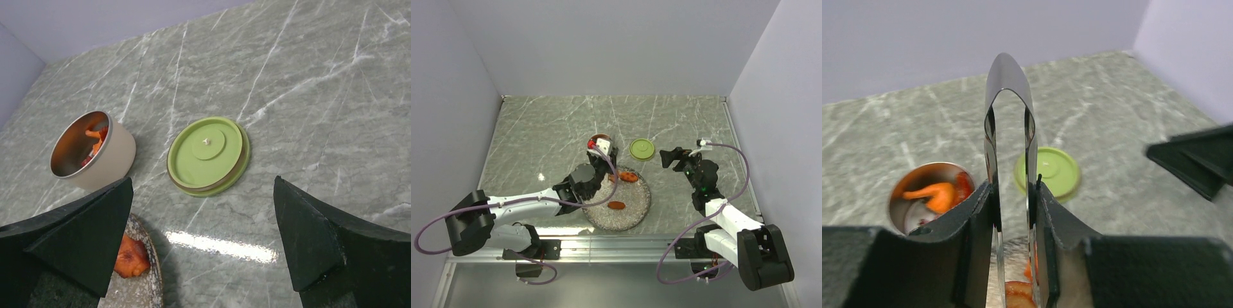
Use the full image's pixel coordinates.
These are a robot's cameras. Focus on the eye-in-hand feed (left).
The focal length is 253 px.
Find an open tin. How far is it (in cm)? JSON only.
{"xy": [106, 160], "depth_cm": 34.1}
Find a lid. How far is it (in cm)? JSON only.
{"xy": [209, 154], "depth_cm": 32.0}
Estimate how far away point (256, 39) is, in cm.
41.4
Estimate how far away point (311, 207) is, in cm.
9.5
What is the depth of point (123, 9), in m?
0.569
